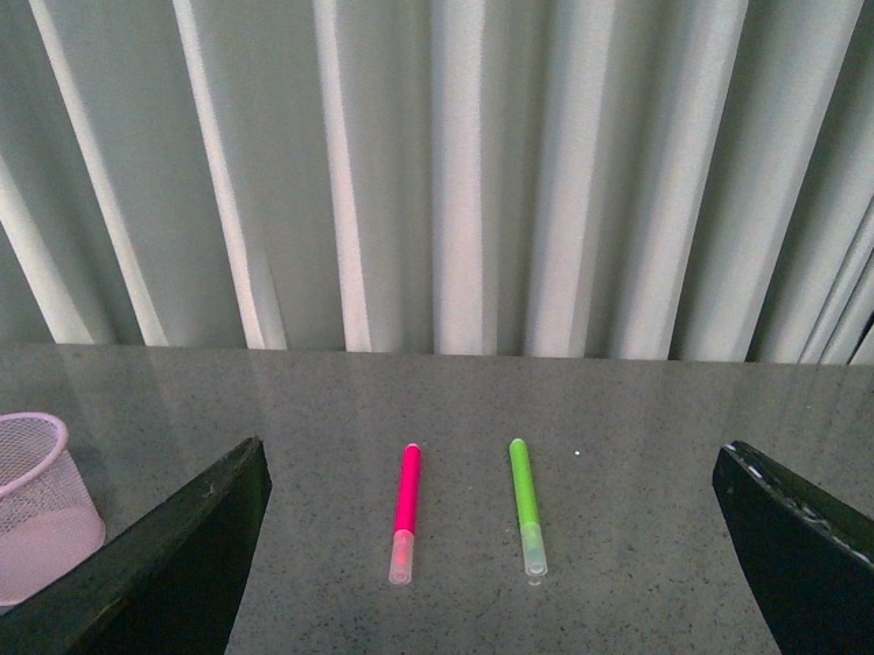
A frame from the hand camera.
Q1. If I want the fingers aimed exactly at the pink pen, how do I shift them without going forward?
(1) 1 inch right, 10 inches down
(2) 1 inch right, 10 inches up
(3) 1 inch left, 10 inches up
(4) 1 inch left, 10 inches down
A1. 4

